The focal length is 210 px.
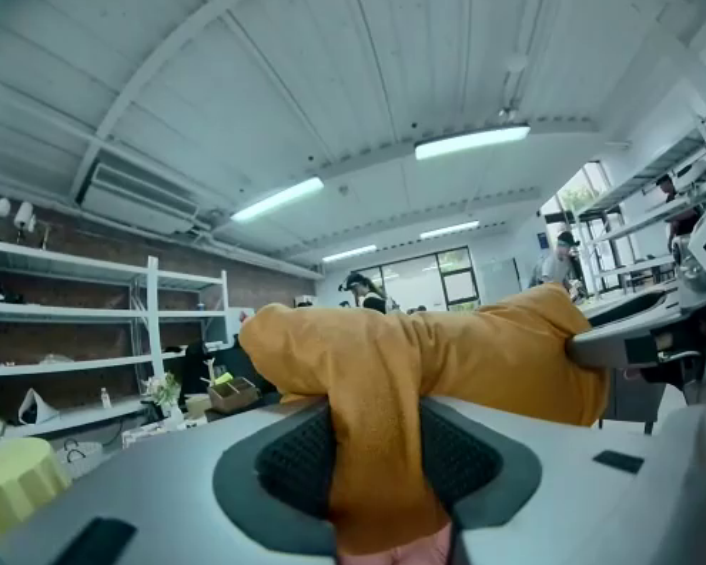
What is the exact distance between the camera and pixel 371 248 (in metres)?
4.508

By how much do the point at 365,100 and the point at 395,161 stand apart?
749 millimetres

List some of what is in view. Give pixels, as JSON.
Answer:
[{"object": "pillow", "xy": [414, 357]}]

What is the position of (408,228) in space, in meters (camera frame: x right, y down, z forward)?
(1.094, -1.074, 4.146)

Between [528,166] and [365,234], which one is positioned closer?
[528,166]

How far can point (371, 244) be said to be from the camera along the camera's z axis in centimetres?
447.4

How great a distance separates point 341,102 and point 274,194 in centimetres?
111.4

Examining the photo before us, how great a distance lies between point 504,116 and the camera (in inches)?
52.37

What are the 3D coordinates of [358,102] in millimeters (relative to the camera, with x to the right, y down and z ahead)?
(18, -1558, 1566)

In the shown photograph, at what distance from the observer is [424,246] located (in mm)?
4811

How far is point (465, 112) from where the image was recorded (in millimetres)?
1659

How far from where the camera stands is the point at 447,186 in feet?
10.081

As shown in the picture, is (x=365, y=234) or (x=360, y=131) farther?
(x=365, y=234)

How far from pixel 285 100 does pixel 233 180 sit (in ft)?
3.904

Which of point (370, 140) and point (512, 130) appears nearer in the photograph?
point (512, 130)

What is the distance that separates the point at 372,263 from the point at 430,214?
1.805m

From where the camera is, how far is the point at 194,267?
284.3 cm

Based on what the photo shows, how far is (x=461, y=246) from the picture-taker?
4.575 meters
